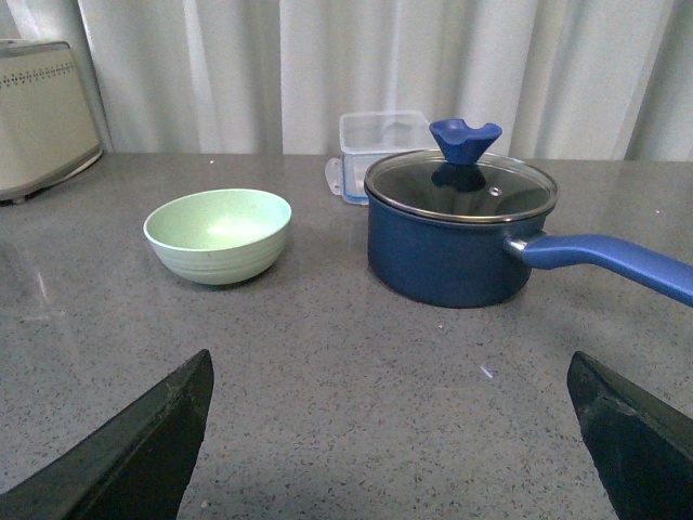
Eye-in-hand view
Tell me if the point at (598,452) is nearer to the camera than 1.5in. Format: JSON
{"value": false}
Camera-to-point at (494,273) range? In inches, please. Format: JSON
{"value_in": 13.7}
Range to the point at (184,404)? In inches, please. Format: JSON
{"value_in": 3.3}
